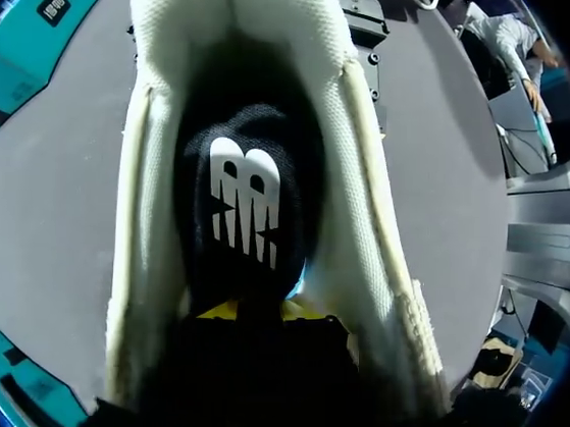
### Roughly how far is the shoe at pixel (363,231) from the point at (389,110) in the actual scene (centimeters)?
around 14.7 centimeters

### Roughly how far is the black insole at pixel (247,205) from the point at (400,118) in the actual scene (centimeters)?
around 14.9 centimeters

### Roughly how far is the point at (216,212) from the point at (121,106) in the actual scene (centimeters)?
around 13.4 centimeters

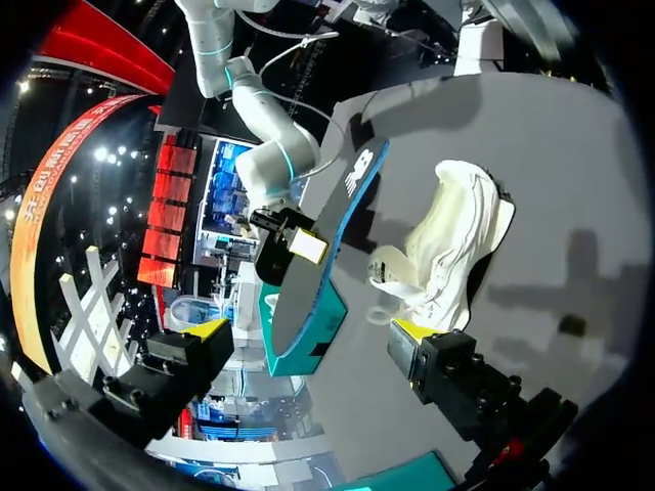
### Roughly how far is the point at (454,202) from the point at (349,97) in the actual scene (centimeters)?
around 248.0 centimeters

### Roughly how far is the white shoe at pixel (450,234) from the insole at pixel (325,223) in the actual scene (centimeters)?
around 14.0 centimeters

### Roughly how far is the point at (465,263) from the point at (446,345) in the actual scene (centimeters)?
around 18.2 centimeters

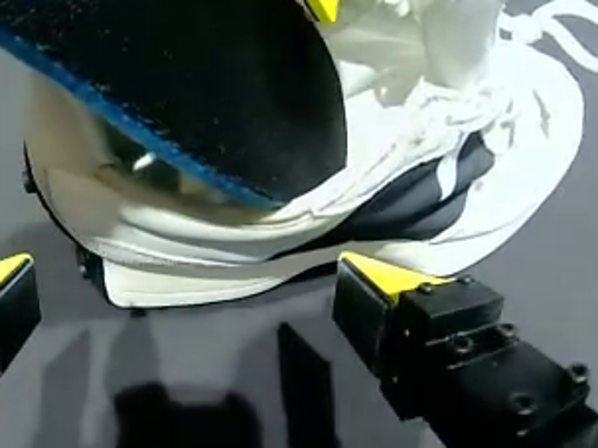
### Roughly how far is the point at (452,233) from the point at (20,377) in the actual scene (centimeters)?
around 20.6 centimeters

### Roughly how far is the point at (66,310) from the point at (180,419) in the actual scene (centimeters)?
around 7.5 centimeters

### Roughly how far is the point at (488,243) from the point at (364,318) in the actual scene (centimeters)?
around 12.0 centimeters

